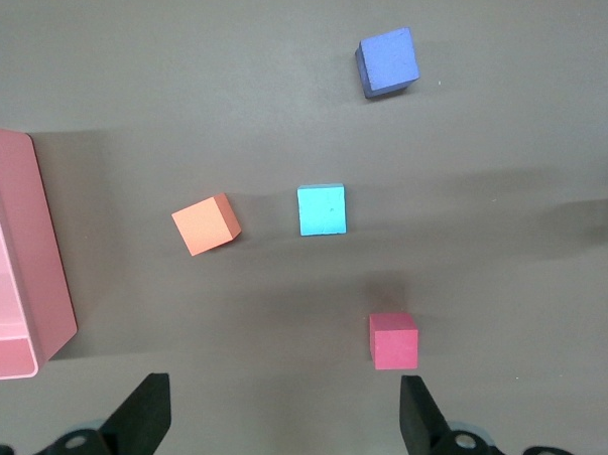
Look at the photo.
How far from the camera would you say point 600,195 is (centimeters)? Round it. 54 cm.
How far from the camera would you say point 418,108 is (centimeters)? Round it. I'd say 52 cm.
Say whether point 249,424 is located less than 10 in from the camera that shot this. no
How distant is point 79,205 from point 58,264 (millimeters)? The distance is about 93 mm.
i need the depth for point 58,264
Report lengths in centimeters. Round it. Looks like 57 cm.
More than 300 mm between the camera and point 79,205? yes
